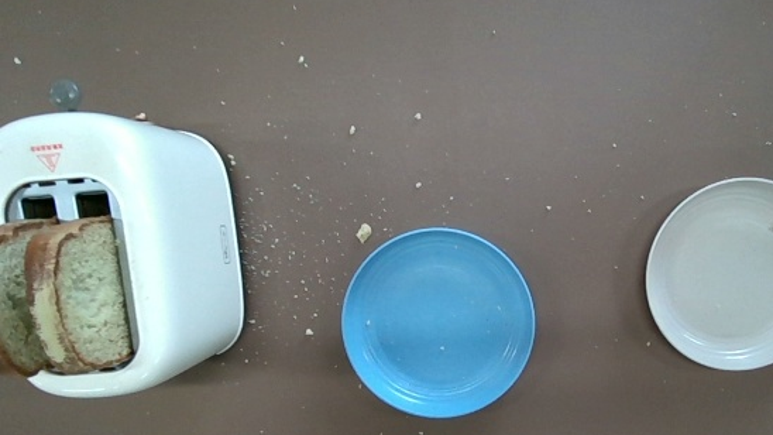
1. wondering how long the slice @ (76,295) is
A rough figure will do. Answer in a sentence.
The length of the slice @ (76,295) is about 11 cm.
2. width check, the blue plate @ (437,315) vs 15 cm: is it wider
Yes
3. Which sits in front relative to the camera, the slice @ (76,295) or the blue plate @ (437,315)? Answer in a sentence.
In this photo, of the slice @ (76,295) and the blue plate @ (437,315), the one closer to the camera is the slice.
